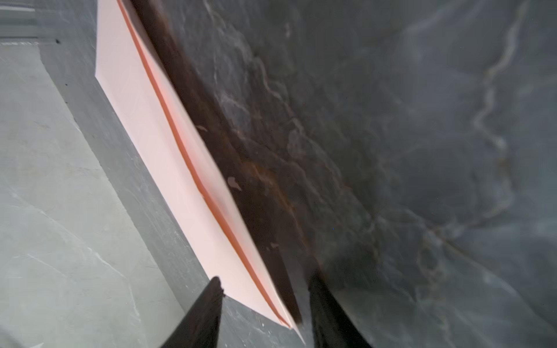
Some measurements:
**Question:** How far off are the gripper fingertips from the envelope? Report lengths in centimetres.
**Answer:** ~14.3 centimeters

